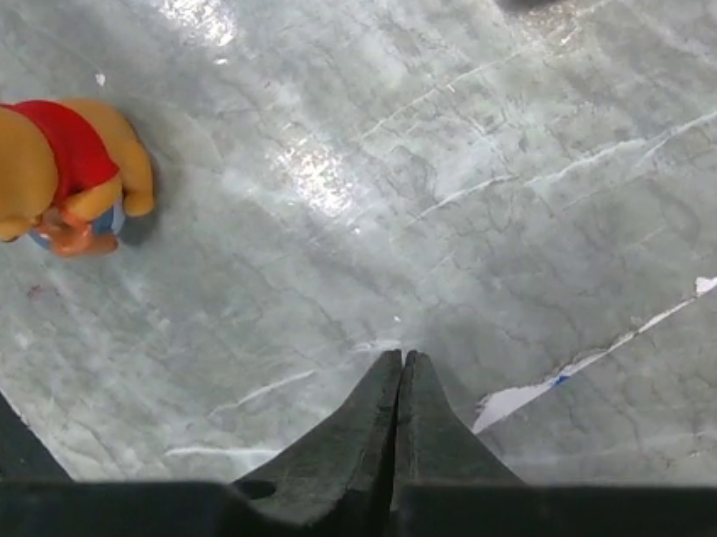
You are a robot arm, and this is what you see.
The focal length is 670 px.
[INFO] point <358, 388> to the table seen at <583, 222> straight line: 6.9 centimetres
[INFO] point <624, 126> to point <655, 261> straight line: 3.2 centimetres
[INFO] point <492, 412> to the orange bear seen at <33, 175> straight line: 11.4 centimetres
